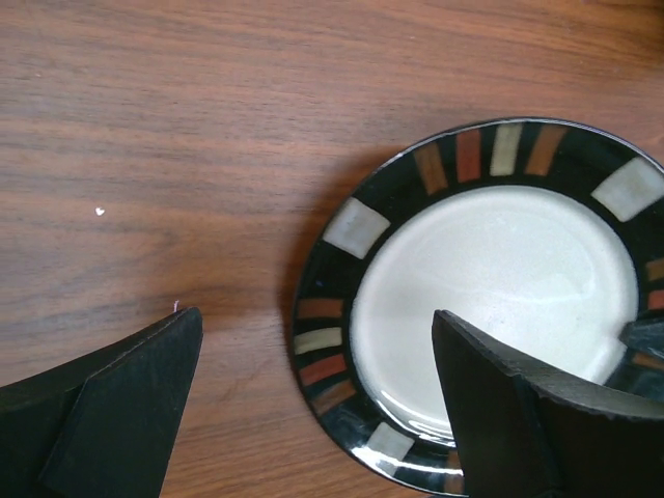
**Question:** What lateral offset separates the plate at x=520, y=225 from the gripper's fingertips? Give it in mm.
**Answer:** 108 mm right

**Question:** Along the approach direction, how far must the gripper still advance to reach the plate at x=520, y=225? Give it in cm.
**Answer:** 7.7 cm

